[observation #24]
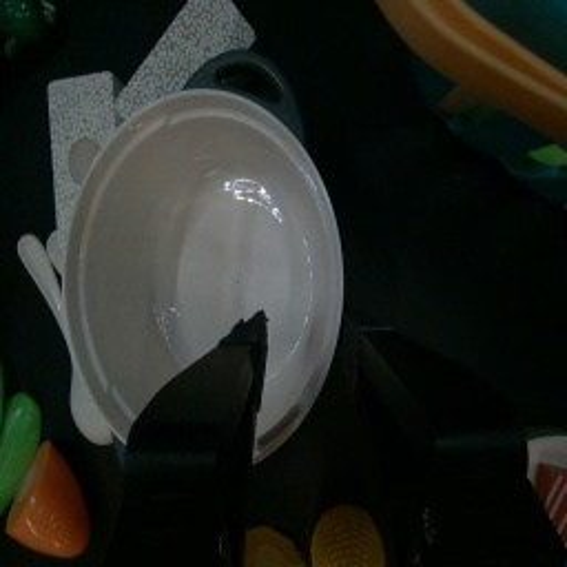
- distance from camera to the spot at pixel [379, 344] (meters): 0.106
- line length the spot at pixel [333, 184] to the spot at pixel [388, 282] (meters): 0.050
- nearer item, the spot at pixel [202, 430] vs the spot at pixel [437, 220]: spot at pixel [202, 430]
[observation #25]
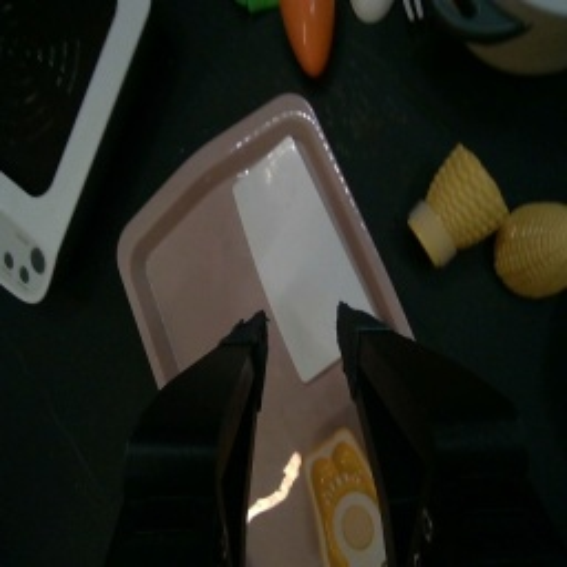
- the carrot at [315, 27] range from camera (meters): 0.202
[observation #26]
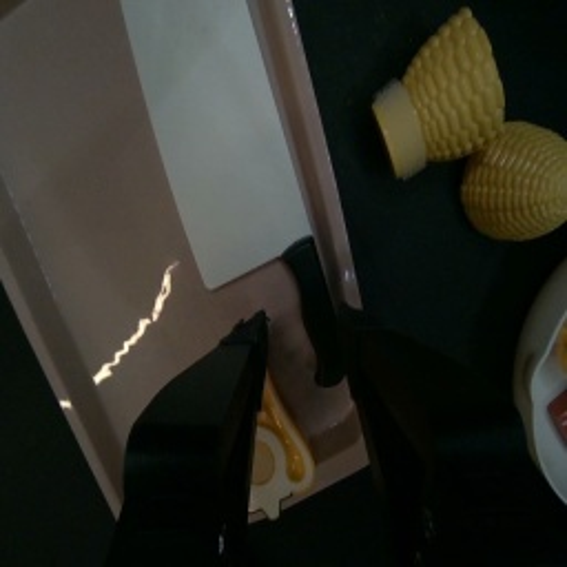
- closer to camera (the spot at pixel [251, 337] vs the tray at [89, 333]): spot at pixel [251, 337]
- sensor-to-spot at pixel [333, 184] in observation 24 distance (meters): 0.191
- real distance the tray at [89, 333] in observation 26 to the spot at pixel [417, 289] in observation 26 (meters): 0.159
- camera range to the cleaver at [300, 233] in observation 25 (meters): 0.219
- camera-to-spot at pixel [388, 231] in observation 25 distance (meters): 0.217
